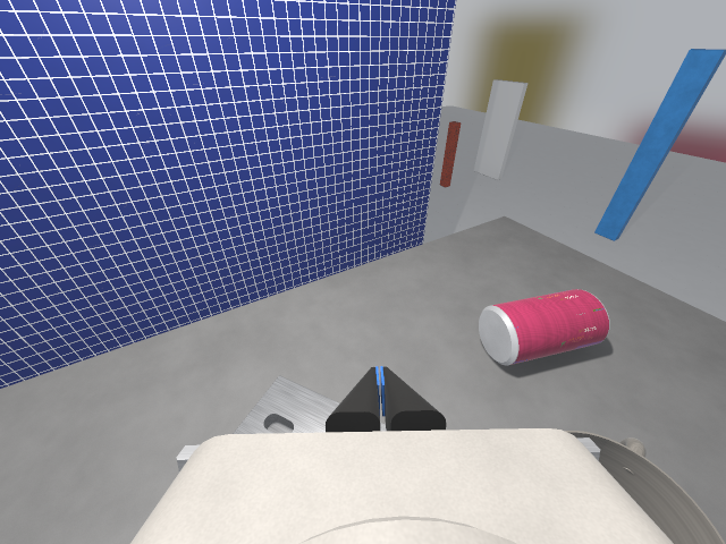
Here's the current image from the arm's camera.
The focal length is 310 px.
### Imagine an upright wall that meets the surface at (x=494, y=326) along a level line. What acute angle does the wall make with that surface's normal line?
90°.

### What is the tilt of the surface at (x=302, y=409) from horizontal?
0°.

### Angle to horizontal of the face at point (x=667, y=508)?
88°.

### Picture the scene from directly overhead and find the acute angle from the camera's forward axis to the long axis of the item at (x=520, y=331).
76°.

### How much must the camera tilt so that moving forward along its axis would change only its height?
53°.

